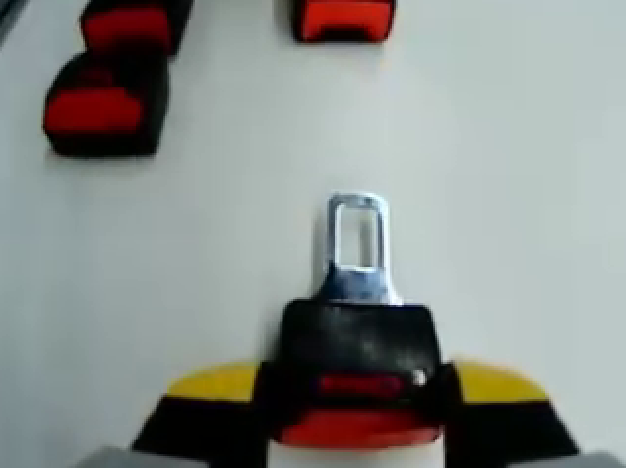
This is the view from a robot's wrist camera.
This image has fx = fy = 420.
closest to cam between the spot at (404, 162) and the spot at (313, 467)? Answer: the spot at (313, 467)
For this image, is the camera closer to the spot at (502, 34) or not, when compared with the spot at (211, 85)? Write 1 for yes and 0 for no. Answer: 0
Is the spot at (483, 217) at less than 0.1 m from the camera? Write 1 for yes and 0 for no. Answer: 0
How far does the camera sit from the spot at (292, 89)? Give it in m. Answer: 0.184 m
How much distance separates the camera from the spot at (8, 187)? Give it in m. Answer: 0.153 m
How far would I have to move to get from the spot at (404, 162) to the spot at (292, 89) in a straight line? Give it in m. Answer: 0.062 m
